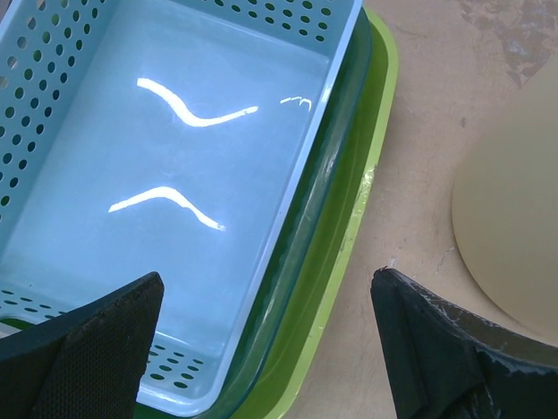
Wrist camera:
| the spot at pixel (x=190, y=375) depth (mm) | 244 |
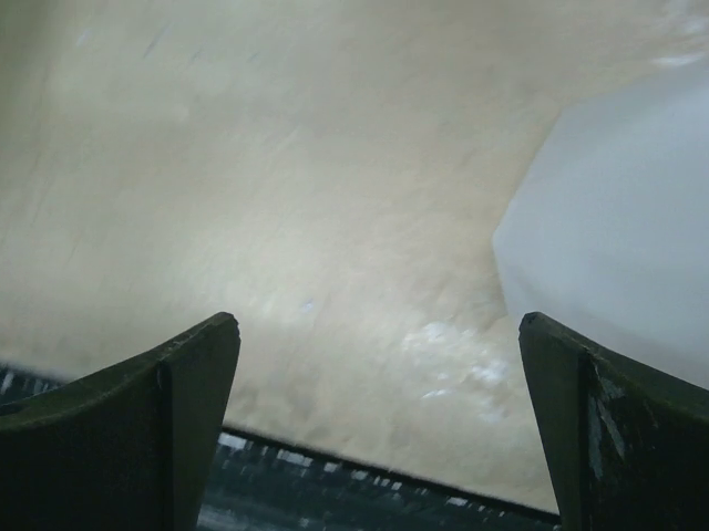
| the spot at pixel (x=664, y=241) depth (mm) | 268 |
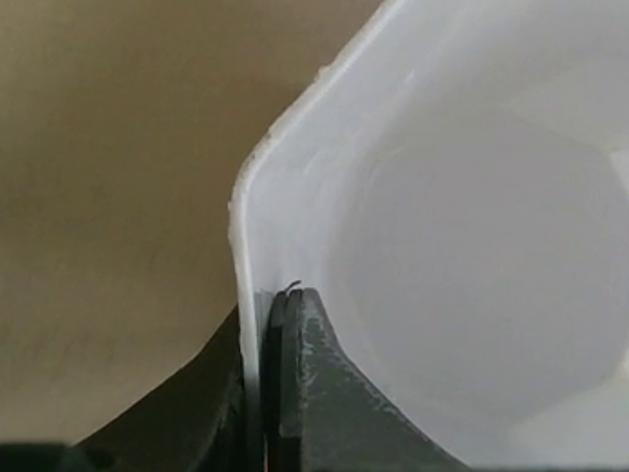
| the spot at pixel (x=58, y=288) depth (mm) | 207 |
